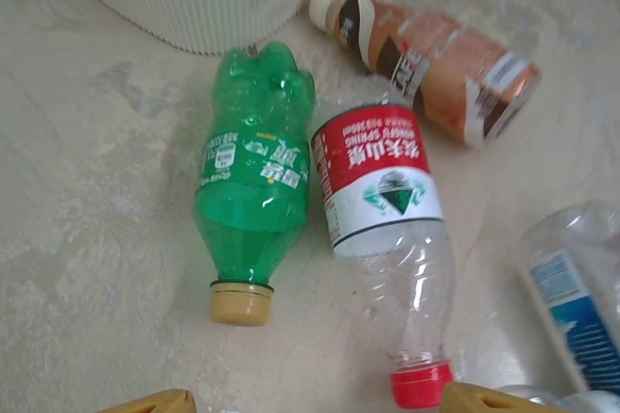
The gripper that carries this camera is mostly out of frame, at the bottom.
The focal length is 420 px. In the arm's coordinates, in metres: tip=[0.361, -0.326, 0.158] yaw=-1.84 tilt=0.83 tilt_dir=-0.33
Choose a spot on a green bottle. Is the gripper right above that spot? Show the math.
Green bottle: at (250, 209)
Going straight down, the gripper lands at: (295, 408)
Offset right in the image ≈ -0.026 m
Offset up in the image ≈ 0.090 m
Image right, in the arm's axes = (cos(yaw), sin(yaw)) = (cos(-1.84), sin(-1.84)) = (-0.266, -0.964)
Image up, in the arm's axes = (-sin(yaw), cos(yaw)) = (0.964, -0.266)
Move = offset right · image right + offset up · image up = -0.026 · (-0.266, -0.964) + 0.090 · (0.964, -0.266) = (0.094, 0.001) m
New position = tip + move = (0.361, -0.326) + (0.094, 0.001) = (0.455, -0.325) m
Distance to move = √(0.094² + 0.001²) = 0.094 m
Lined up (within 0.02 m)? 0.094 ≥ 0.02, so no
